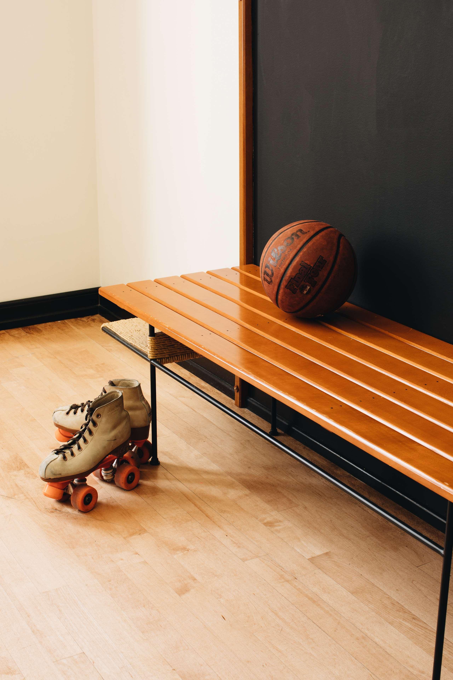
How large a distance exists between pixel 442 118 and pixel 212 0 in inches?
48.7

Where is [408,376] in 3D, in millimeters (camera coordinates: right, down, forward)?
(407, 82, 1548)

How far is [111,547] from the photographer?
6.13 ft

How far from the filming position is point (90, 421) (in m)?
2.02

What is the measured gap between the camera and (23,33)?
131 inches

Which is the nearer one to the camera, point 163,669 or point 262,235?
point 163,669

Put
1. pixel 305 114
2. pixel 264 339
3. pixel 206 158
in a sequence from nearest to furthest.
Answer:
pixel 264 339 < pixel 305 114 < pixel 206 158

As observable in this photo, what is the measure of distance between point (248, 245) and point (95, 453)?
936 mm

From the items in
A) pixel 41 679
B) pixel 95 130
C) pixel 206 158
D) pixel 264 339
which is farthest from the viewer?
pixel 95 130

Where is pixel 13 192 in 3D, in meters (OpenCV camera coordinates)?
(-1.07, -0.74, 3.48)

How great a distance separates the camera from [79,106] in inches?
141

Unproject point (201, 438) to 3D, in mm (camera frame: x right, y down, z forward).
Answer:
(-90, 348, 2449)

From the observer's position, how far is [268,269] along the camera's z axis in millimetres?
1847

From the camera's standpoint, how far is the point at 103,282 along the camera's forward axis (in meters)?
3.83

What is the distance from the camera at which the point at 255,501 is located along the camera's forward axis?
2.07 meters

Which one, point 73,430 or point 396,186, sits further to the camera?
point 73,430

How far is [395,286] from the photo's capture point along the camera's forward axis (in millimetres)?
1936

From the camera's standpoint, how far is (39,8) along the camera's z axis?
11.0ft

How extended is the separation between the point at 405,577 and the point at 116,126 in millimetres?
2551

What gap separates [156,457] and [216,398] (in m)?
0.60

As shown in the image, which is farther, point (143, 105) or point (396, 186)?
point (143, 105)

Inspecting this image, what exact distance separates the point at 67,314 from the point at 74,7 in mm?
1545

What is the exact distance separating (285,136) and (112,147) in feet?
4.88
